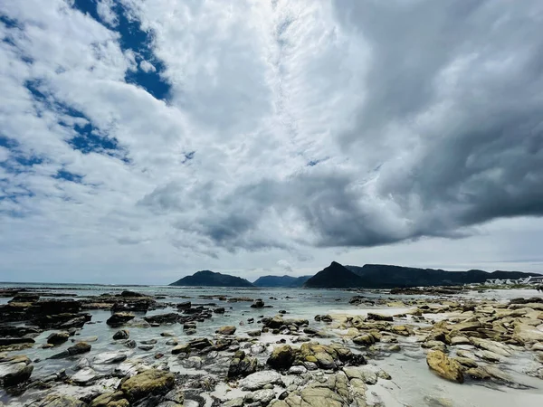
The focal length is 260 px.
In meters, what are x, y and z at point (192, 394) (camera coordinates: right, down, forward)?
(-3.73, 9.02, 12.25)

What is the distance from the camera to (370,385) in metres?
12.9

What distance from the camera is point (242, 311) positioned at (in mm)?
52562

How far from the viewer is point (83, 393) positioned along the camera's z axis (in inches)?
480

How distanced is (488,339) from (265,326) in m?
21.6

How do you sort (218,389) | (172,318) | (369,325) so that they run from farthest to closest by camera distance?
1. (172,318)
2. (369,325)
3. (218,389)

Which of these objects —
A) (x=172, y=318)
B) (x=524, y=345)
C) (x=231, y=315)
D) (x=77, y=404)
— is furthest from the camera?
(x=231, y=315)

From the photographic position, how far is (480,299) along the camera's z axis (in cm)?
6962

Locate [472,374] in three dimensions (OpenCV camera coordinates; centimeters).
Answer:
(1069, 911, 1380)

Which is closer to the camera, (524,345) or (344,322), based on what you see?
(524,345)

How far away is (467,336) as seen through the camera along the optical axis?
75.7ft

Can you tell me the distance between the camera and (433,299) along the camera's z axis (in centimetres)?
7856

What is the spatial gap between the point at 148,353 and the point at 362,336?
17.3m

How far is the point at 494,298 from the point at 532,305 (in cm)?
3817

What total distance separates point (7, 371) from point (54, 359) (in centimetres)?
489

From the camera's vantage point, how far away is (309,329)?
28.0 metres

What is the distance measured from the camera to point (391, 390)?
492 inches

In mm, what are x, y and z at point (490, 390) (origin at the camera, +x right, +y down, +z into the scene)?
(10338, 8839, 12289)

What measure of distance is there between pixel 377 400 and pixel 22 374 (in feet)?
59.7

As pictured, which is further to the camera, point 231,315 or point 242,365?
point 231,315

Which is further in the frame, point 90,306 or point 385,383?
point 90,306

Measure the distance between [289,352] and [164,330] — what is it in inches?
777

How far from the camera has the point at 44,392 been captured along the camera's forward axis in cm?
1259
